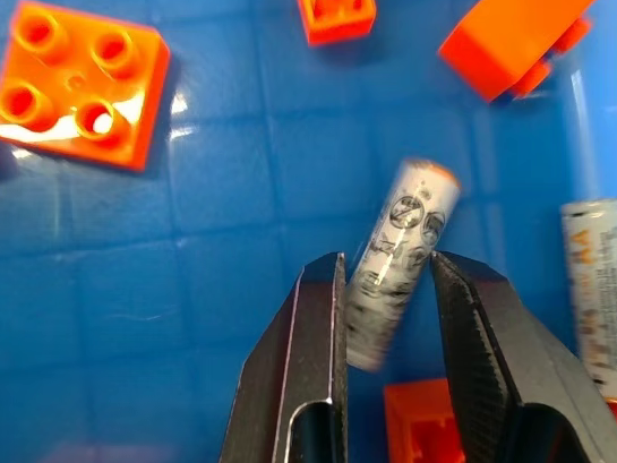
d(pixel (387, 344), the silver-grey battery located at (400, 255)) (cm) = 2.3
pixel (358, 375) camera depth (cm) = 11.2
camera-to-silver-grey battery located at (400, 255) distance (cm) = 10.6
